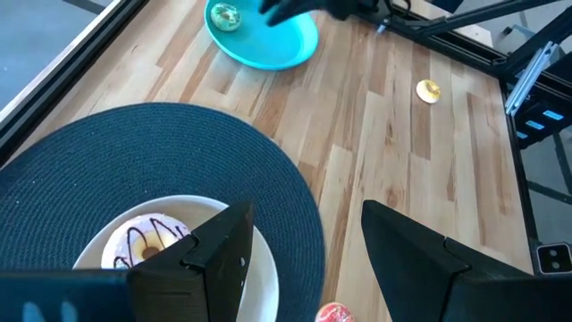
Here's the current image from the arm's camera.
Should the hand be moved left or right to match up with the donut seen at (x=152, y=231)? left
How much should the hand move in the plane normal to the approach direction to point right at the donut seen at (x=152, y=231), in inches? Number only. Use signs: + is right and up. -5.9, -4.4
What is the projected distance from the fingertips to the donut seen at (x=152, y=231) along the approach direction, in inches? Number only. 6.2
